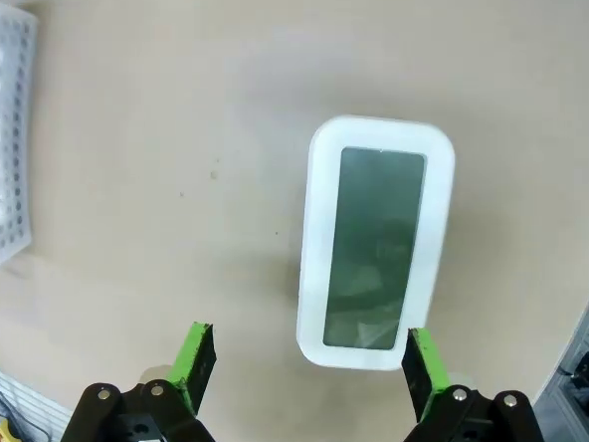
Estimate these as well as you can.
If I'm looking through this camera, how far away is pixel 232,89?
Its depth is about 20.8 centimeters.
Which has the lower depth value, pixel 4,104 or pixel 55,243?
pixel 4,104
Camera-to-pixel 377,157 range?
17.0 centimeters or so.
how far away is pixel 316,292 from the camera in this shot
Somewhere near 18.9 centimeters.
What's the distance from my viewpoint to pixel 102,116?
Depth: 22.2 centimeters.
Less than 40 centimeters from the camera: is that where pixel 577,152 is?
yes
Say how far pixel 577,152 is from pixel 102,116.
My estimate is 33.3 centimeters.
